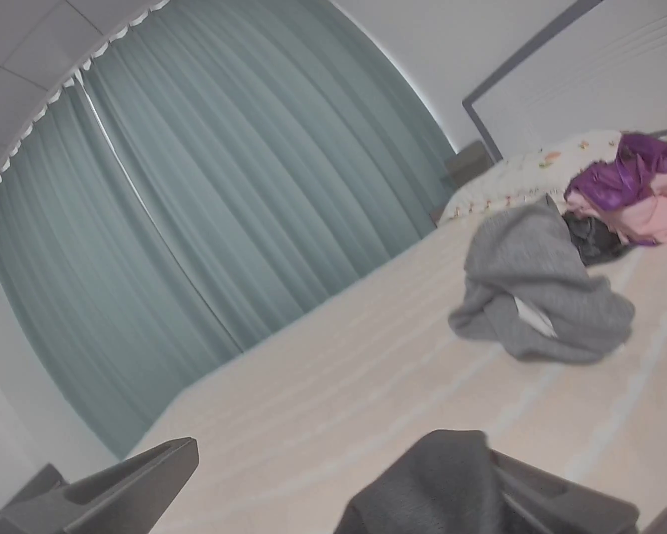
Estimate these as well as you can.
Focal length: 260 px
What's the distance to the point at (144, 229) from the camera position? 1.28 meters
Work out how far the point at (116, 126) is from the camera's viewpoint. 1.24 meters
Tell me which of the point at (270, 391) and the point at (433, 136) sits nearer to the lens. The point at (270, 391)
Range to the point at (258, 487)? 0.23 meters
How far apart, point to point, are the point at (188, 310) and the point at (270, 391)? 1.08 meters
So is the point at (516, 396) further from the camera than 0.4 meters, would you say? No
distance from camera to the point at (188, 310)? 1.33 meters
